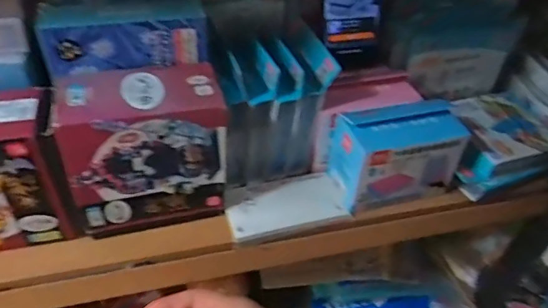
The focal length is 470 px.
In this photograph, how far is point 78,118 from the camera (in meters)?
0.383

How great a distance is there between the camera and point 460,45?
616mm

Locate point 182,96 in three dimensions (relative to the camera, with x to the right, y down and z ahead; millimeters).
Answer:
(-80, -51, 415)

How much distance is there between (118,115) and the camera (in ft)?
1.283

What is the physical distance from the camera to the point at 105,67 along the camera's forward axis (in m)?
0.430

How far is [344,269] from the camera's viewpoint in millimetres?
719

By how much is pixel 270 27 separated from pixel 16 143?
0.289 meters

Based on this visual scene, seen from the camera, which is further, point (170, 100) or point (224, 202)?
point (224, 202)

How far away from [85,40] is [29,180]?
0.436 feet

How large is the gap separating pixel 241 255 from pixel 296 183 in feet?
0.356

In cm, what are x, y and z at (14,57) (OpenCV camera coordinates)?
(-23.4, -8.7, 42.3)

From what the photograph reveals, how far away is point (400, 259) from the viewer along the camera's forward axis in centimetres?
72.8

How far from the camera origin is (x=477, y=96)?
0.636 m

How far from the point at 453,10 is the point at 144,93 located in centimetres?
41.0

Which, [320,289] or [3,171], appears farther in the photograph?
[320,289]

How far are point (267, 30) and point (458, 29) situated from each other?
258 millimetres

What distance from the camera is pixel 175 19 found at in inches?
16.49

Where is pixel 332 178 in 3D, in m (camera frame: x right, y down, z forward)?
(0.069, 0.028, 0.553)

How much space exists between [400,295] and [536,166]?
293 millimetres

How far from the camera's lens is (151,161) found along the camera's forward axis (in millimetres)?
435

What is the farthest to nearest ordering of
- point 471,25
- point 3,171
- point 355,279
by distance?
point 355,279
point 471,25
point 3,171

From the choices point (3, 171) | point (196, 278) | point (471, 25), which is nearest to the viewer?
point (3, 171)

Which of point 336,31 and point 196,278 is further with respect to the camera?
point 336,31
